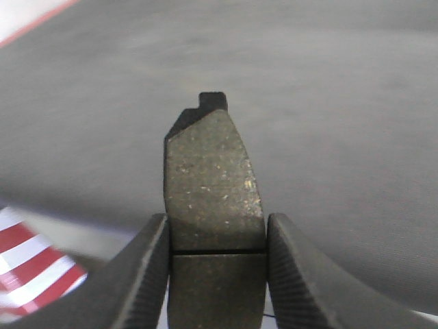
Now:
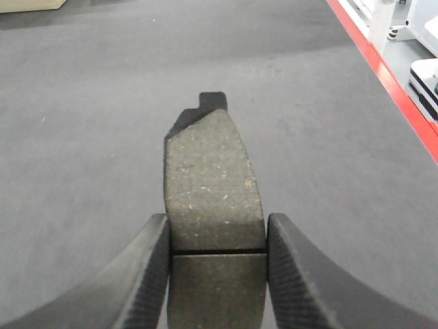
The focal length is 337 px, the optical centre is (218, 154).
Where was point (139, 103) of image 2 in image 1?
[320, 50]
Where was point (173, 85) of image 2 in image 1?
[351, 41]
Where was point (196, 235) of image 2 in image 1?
moved
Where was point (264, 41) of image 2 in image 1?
out of view
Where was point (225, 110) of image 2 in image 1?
moved
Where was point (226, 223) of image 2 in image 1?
moved
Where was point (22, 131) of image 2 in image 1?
[225, 58]
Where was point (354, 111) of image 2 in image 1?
out of view
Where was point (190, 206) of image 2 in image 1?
moved
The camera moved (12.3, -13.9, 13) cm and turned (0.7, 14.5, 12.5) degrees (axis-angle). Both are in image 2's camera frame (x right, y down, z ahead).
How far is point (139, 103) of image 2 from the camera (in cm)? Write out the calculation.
Match in image 1: (320, 50)
Lens distortion: small
Corrected for the turn = (320, 50) rotated by (-0.7, -14.5, -12.5) degrees = (209, 48)
Shift in x = 209 - 139 = 70 px
Pixels from centre = 209 - 218 = -9 px
Depth = (focal length × move right - pixels from centre × move ahead) / shift = (337 × 12.3 - (-9) × 13) / 70 = (4145.1 - (-117)) / 70 = 4262.1 / 70 = 60.9 cm
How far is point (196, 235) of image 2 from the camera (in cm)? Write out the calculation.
Match in image 1: it moved, so can't triangulate
Estimated depth ≈ 11.8 cm
